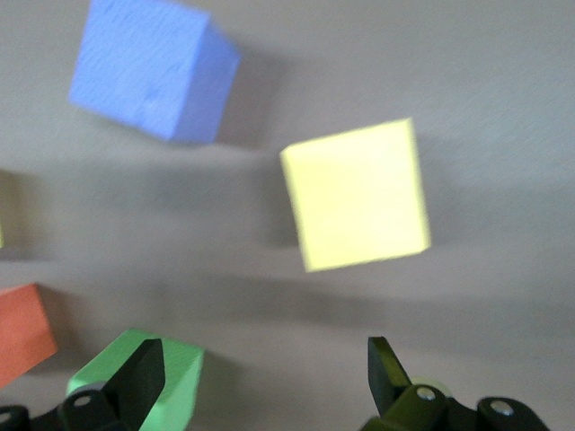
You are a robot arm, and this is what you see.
With 40mm more along my pointing direction, would I still be short of the orange block at (27, 338)? Reply YES or NO.
YES
what's the in-plane offset to the green block at (171, 413) from the tool tip's line
Give it in mm.
left by 62, then down by 68
State the lateral offset of the orange block at (27, 338) with respect to the gripper tips. Give it in mm.
left by 181
